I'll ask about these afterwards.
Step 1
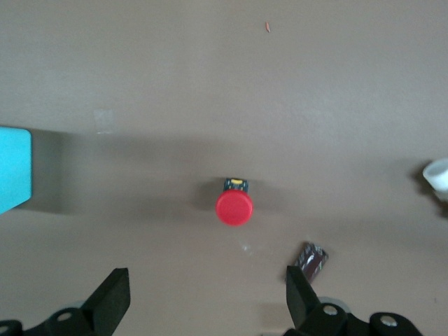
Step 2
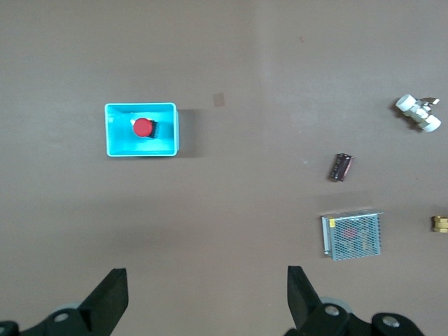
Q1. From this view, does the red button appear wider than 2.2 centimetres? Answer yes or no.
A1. Yes.

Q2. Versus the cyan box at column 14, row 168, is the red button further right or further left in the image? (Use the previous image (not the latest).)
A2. right

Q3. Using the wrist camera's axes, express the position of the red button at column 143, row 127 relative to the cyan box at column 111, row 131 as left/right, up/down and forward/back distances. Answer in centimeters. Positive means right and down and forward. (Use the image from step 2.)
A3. 7.4, -0.5, -2.3

